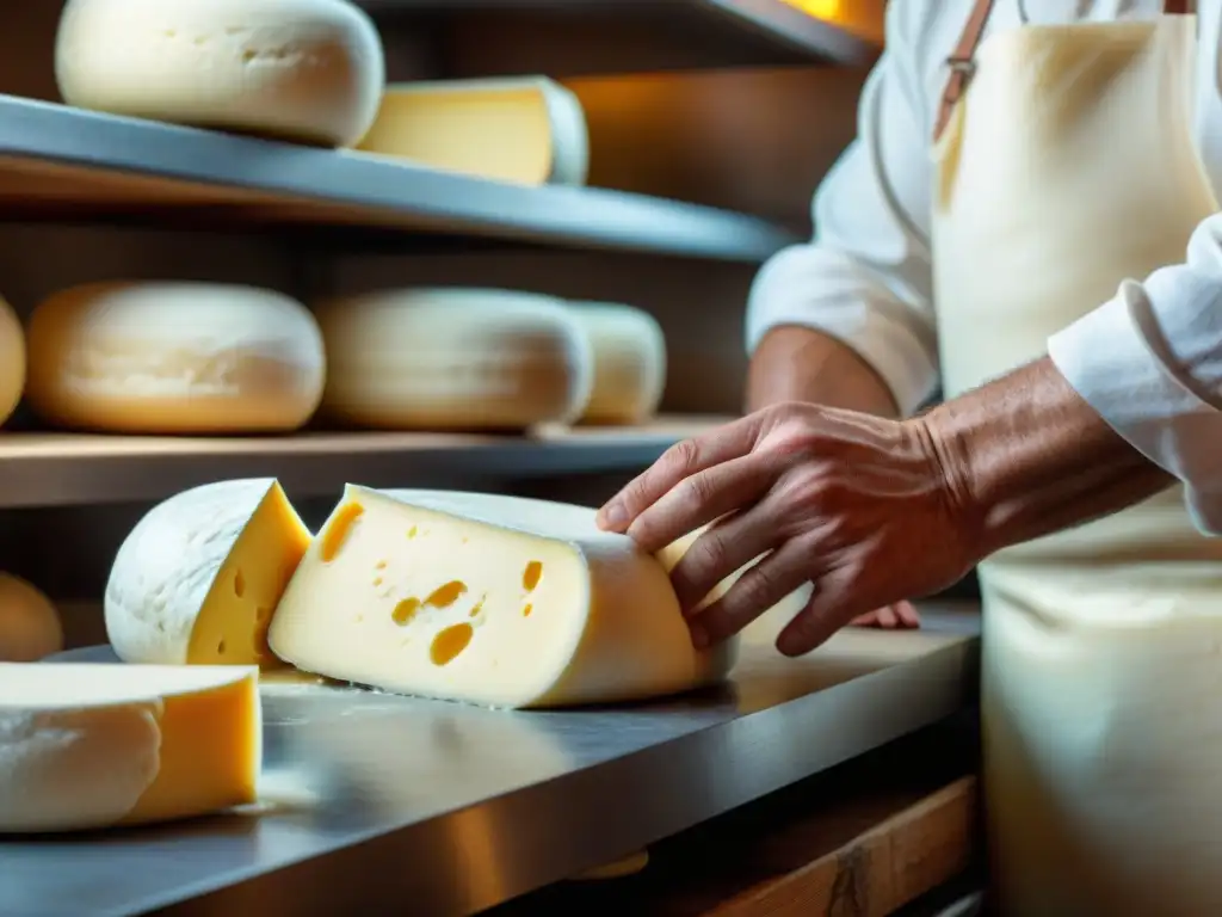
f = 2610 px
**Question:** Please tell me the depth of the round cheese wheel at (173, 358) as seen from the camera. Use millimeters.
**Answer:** 1738 mm.

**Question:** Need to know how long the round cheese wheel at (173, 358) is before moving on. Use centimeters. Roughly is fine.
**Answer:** 20 cm.

